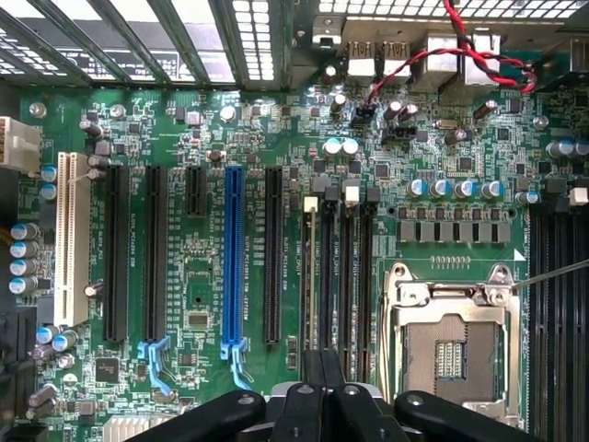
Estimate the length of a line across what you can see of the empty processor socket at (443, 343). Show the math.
Physical span ~ 7.7 cm
Edges: (380, 343), (519, 344)
Span in the image = sqrt((519 - 380)**2 + (344 - 343)**2) = 139 px
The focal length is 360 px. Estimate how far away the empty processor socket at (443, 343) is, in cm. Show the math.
Distance from the camera = focal length * physical span / span in the image = 360 * 7.7 / 139 = 19.9 cm
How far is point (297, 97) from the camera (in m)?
0.20
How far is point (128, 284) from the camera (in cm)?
19.1
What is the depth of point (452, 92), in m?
0.18
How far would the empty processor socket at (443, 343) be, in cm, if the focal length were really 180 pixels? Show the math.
Distance from the camera = focal length * physical span / span in the image = 180 * 7.7 / 139 = 10.0 cm
